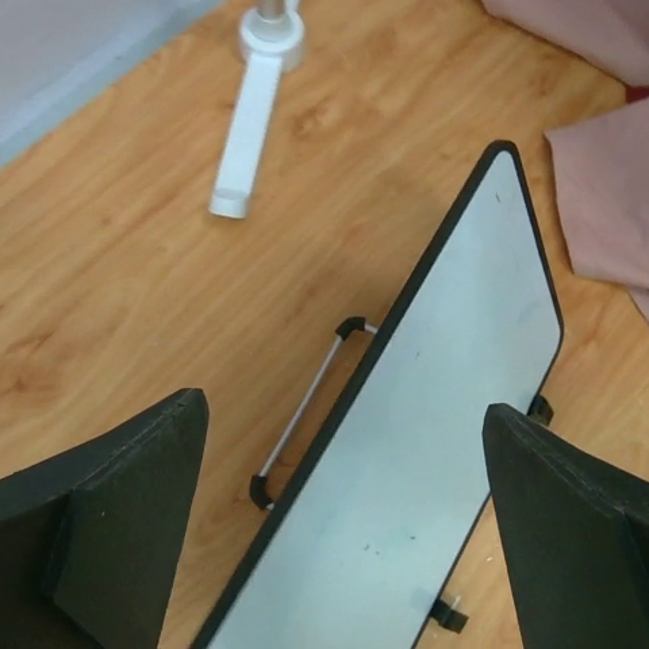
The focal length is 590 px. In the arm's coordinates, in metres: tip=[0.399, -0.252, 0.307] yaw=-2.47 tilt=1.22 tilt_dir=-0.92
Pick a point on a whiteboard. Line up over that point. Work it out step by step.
Whiteboard: pixel (360, 541)
Spot straight below the gripper: (329, 454)
Gap right in the picture: about 0.019 m
Gap up in the picture: about -0.033 m
Picture right, in the arm's axes = (cos(yaw), sin(yaw)) = (cos(-2.47), sin(-2.47)) = (-0.783, -0.622)
Picture up, in the arm's axes = (-sin(yaw), cos(yaw)) = (0.622, -0.783)
Move = gap right * picture right + gap up * picture up = 0.019 * (-0.783, -0.622) + (-0.033) * (0.622, -0.783) = (-0.035, 0.014) m
Goal = tip + move = (0.399, -0.252) + (-0.035, 0.014) = (0.364, -0.238) m
Length of the move = sqrt((-0.035)^2 + 0.014^2) = 0.038 m
Already lined up (within 0.02 m)? 0.038 >= 0.02, so no
